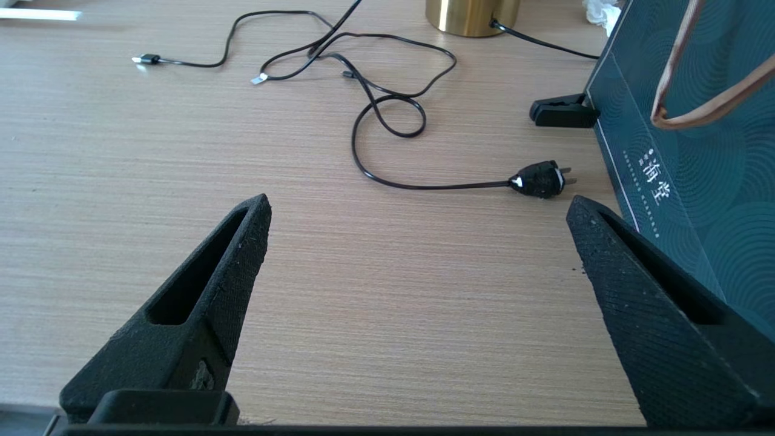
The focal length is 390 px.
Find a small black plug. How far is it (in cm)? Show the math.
Pixel: (539, 180)
Opposite edges: (535, 163), (548, 197)
Size in pixels = √((548 − 535)² + (197 − 163)²) = 36 px
Real size ≈ 3.2 cm
Distance = focal length × real size / size in pixels = 390 × 3.2 / 36 = 34.7 cm
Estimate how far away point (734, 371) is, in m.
0.063
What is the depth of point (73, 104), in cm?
41.4
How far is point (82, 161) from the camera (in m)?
0.366
